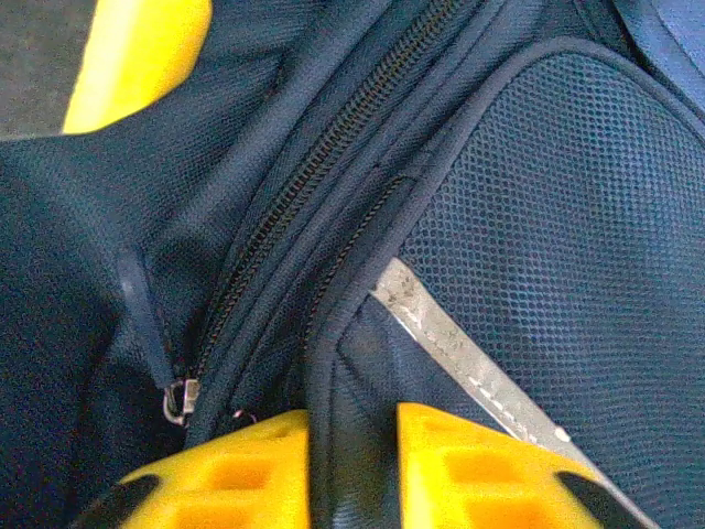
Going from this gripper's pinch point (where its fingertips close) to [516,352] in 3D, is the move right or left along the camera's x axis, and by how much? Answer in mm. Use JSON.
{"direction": "right", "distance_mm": 36}

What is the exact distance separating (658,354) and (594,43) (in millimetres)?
87

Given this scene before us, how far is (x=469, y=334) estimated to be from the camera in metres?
0.093

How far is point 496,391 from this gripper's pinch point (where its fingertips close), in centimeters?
3.1

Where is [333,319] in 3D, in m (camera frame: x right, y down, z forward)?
(-0.004, 0.010, 0.083)

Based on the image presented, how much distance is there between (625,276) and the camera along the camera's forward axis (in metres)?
0.117

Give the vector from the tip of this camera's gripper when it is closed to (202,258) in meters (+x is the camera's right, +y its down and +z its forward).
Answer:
(-0.035, -0.037, 0.002)

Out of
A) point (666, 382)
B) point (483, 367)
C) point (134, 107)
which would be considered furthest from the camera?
point (666, 382)

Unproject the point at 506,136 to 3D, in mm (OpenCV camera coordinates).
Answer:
(36, -31, 102)

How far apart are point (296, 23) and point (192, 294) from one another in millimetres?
70

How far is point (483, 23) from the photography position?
10.4cm

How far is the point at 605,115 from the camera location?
4.55 inches

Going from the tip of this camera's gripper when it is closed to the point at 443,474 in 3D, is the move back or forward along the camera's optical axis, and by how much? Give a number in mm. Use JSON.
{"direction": "back", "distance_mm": 30}

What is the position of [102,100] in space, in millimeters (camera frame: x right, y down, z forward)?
(-37, -24, 63)

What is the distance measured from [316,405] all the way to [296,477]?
1.6cm

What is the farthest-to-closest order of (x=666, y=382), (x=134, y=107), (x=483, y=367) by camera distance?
(x=666, y=382), (x=483, y=367), (x=134, y=107)

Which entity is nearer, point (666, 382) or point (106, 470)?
point (106, 470)

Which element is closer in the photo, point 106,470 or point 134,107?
point 134,107

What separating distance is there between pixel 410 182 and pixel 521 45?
0.053m

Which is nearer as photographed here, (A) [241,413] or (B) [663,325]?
(A) [241,413]

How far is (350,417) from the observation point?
0.082m

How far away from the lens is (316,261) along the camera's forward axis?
3.61 inches

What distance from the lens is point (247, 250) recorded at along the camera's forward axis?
0.309 ft

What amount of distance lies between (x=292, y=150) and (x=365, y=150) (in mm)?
17

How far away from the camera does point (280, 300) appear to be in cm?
9.0

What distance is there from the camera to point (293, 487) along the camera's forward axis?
2.43 inches

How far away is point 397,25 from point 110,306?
0.308 ft
